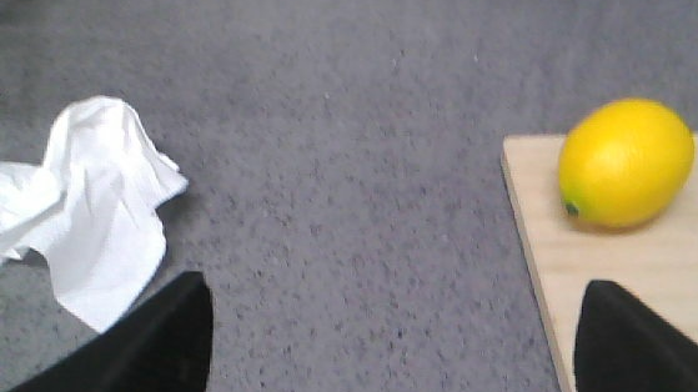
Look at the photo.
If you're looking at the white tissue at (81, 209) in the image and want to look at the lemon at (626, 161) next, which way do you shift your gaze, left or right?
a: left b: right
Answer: b
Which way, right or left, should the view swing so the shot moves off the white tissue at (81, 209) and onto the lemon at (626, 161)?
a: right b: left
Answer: a
